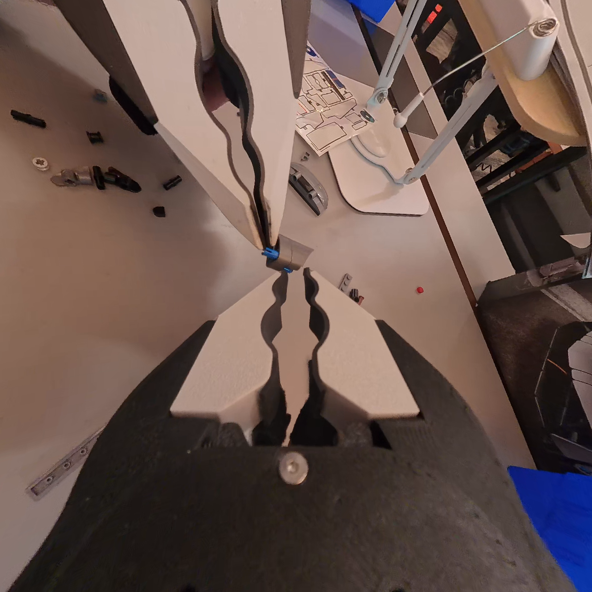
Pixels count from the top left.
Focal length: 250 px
Depth to point (178, 148), please. No need to be exact. Reply in plain English.
Around 10 centimeters.
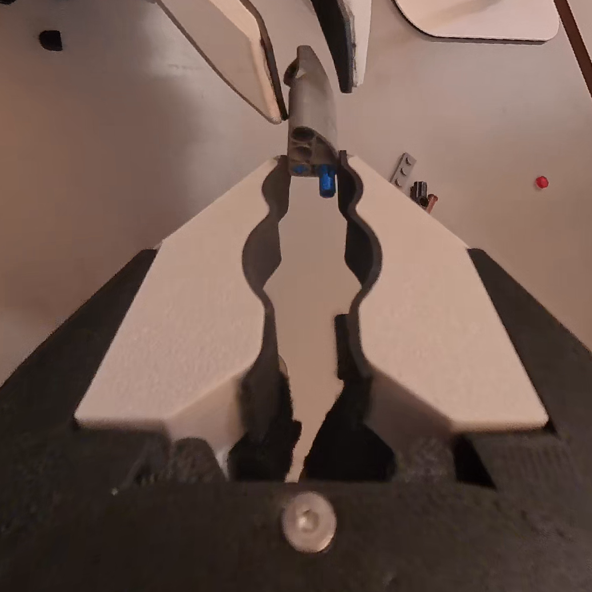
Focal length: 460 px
Depth to point (374, 144), please. No need to be exact. Reply in plain English.
Around 24 centimeters.
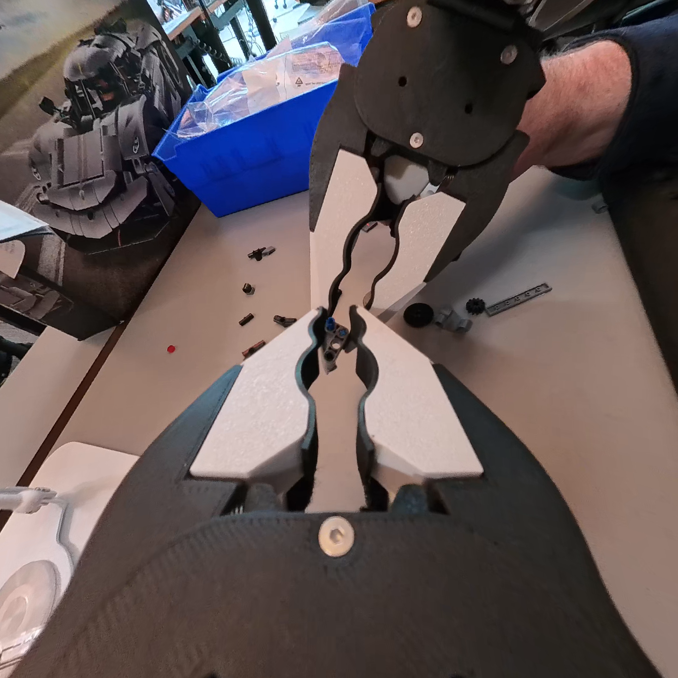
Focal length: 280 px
Depth to point (363, 125), please. No need to be exact. Reply in plain English.
Around 13 centimeters.
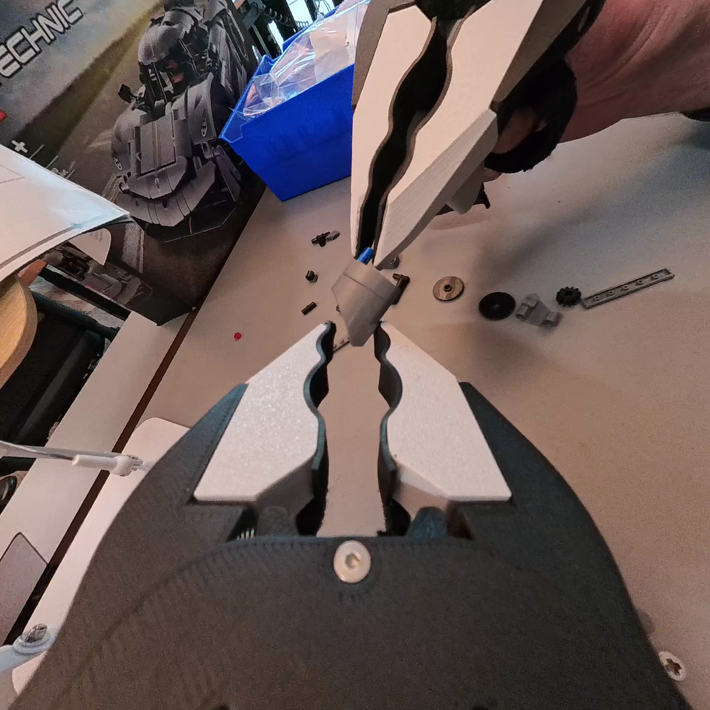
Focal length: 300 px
Depth to point (360, 105), please. No need to be exact. Reply in plain English.
Around 13 centimeters.
